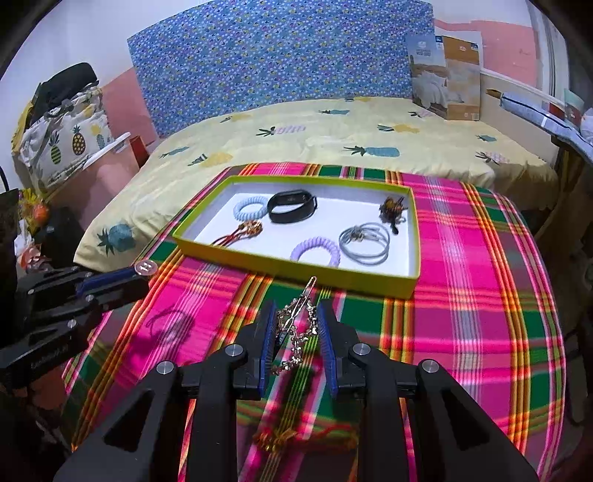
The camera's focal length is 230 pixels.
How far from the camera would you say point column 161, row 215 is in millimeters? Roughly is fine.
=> The distance from the camera to point column 161, row 215 comes out to 519 mm.
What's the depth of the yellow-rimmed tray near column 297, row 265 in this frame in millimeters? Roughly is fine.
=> Seen from the camera, the yellow-rimmed tray near column 297, row 265 lies at a depth of 207 mm.
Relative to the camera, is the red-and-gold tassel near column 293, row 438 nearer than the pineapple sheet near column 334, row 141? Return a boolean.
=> true
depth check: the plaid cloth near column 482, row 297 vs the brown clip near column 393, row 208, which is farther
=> From the camera's viewpoint, the farther of the plaid cloth near column 482, row 297 and the brown clip near column 393, row 208 is the brown clip.
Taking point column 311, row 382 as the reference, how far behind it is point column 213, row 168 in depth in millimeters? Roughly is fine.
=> From the camera, point column 213, row 168 is more distant than point column 311, row 382 by 494 mm.
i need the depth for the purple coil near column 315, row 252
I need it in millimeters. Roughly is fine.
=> Measured from the camera, the purple coil near column 315, row 252 is 248 mm away.
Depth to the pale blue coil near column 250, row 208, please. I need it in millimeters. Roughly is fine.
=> In camera coordinates, the pale blue coil near column 250, row 208 has a depth of 328 mm.
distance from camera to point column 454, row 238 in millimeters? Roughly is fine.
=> The estimated depth of point column 454, row 238 from the camera is 235 mm.
